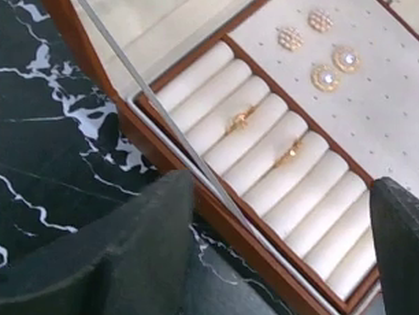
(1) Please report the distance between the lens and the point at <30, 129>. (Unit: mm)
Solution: Roughly 340mm.
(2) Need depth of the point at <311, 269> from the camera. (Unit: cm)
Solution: Roughly 27.5cm.
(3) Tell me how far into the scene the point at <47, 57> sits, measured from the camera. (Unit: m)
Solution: Roughly 0.351m.
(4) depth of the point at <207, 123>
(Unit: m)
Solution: Roughly 0.288m.
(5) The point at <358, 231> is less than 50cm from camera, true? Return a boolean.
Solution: True
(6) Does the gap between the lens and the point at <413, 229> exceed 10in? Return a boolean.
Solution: False
